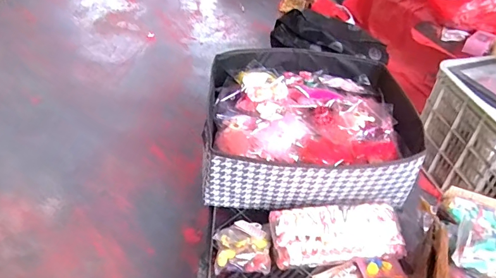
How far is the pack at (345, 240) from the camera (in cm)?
72.2
